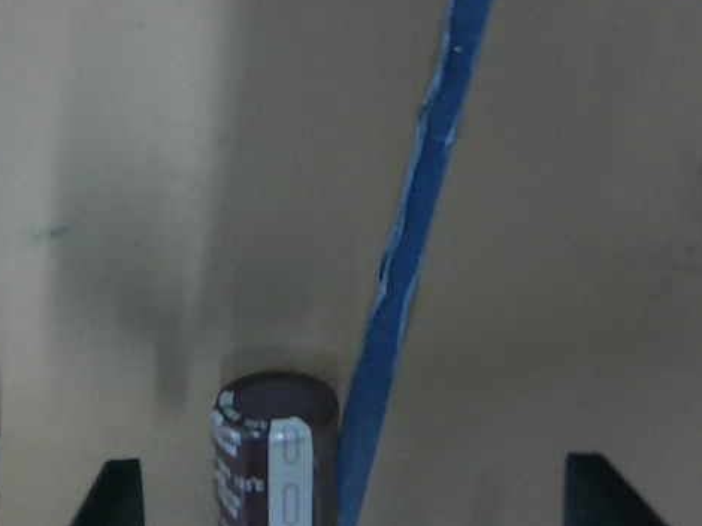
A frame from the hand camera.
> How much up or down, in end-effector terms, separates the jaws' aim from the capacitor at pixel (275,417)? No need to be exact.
up: 1 cm
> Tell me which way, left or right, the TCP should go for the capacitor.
left
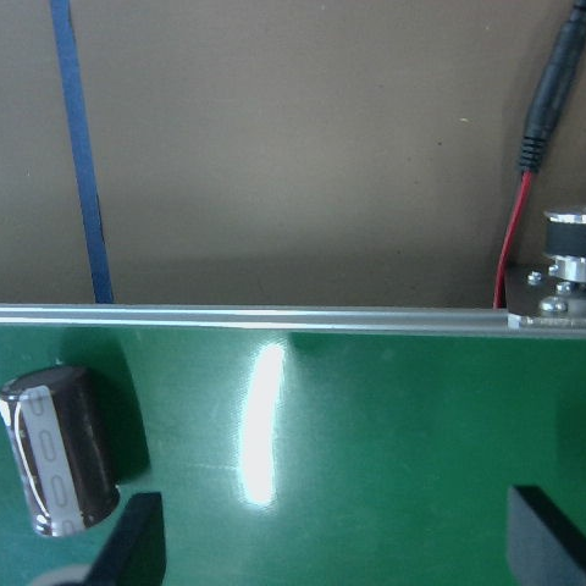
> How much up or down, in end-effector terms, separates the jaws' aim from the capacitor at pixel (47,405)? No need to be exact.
up: 2 cm
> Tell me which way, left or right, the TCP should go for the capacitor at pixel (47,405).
left
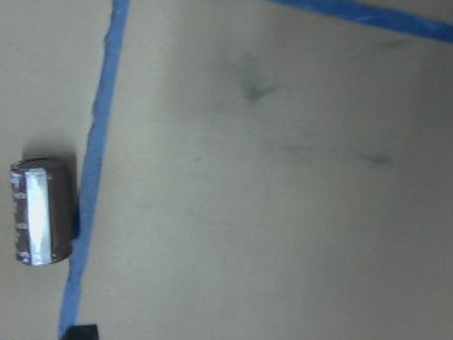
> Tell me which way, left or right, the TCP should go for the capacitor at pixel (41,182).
left
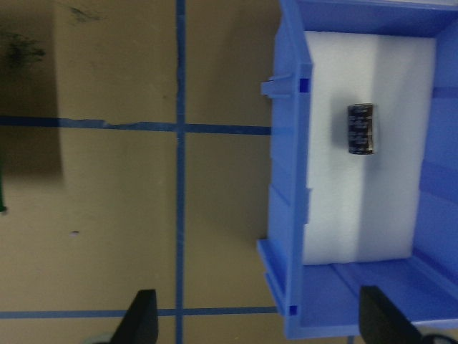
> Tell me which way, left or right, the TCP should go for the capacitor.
right
